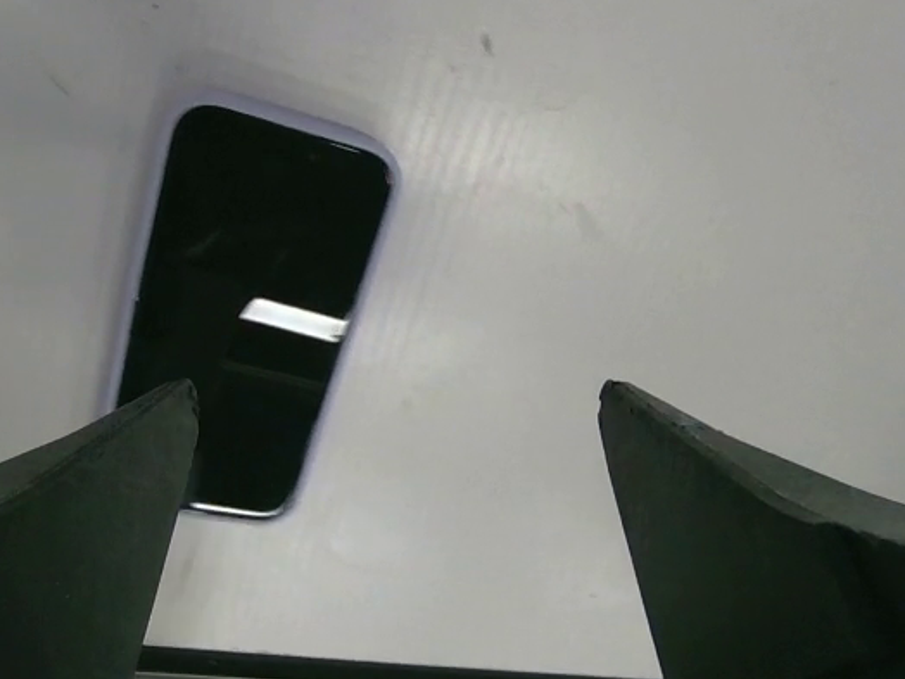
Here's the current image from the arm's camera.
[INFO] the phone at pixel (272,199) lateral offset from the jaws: 4.2 centimetres left.
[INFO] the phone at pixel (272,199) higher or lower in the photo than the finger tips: Higher.
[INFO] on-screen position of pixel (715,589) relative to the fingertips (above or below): Below.
